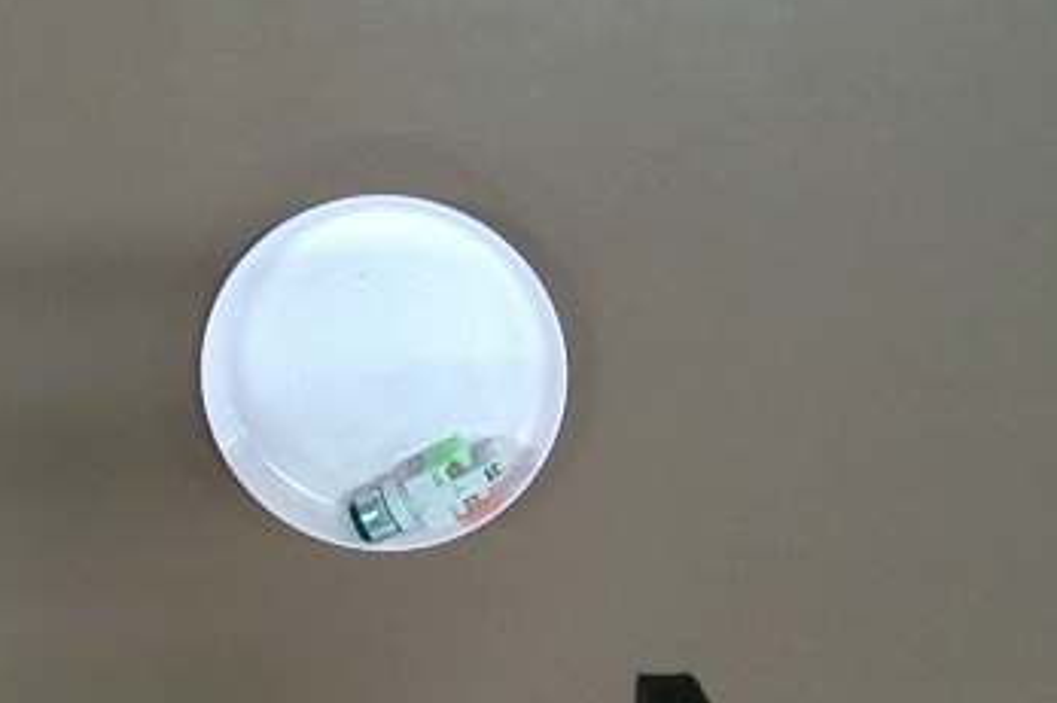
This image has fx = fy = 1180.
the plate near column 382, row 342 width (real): 7.3 in
